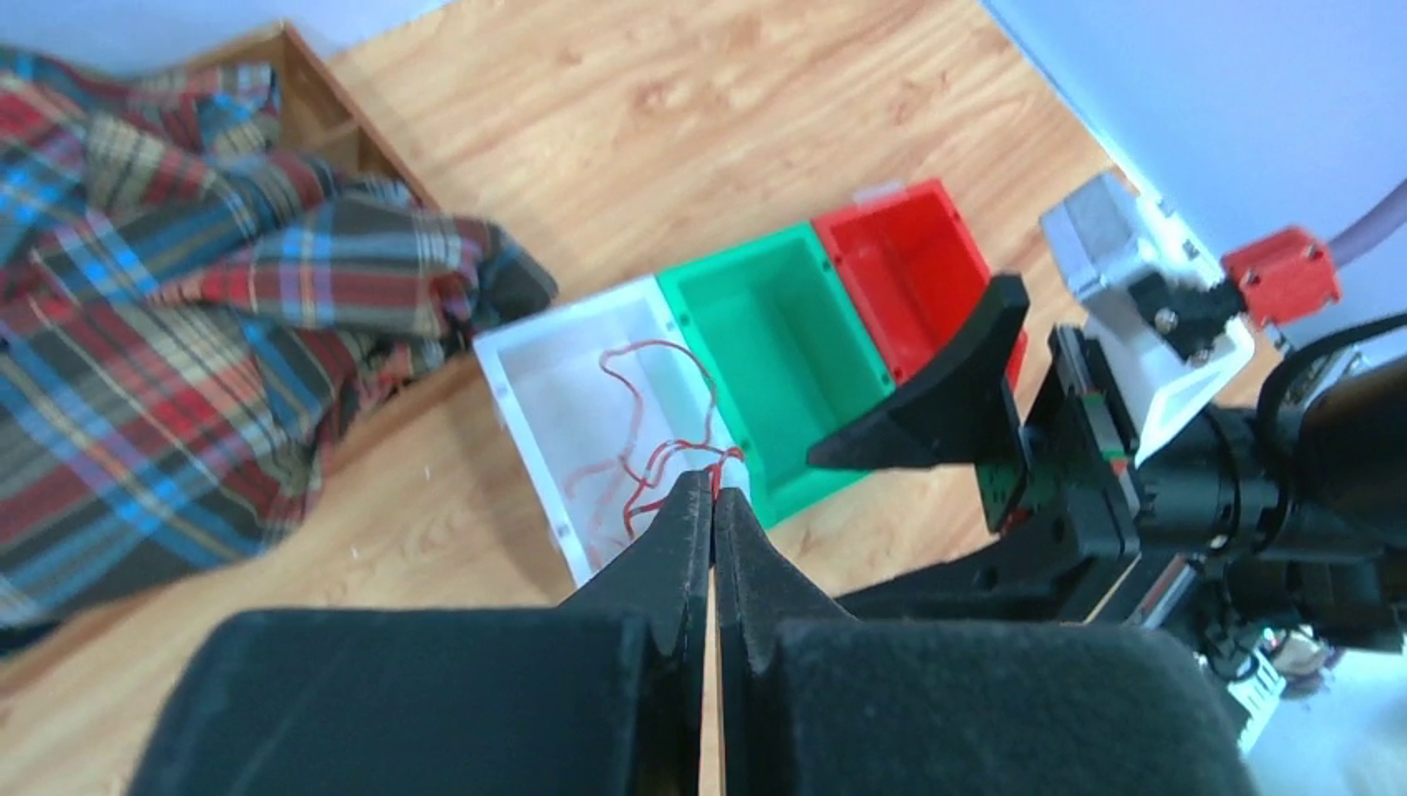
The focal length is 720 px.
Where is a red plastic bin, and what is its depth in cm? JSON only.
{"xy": [911, 266], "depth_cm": 58.9}
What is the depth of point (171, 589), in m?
0.418
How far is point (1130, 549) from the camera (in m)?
0.198
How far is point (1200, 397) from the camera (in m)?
0.212
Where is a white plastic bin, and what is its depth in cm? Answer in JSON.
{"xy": [564, 405], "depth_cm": 50.2}
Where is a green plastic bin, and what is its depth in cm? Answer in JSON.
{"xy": [759, 302], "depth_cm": 56.1}
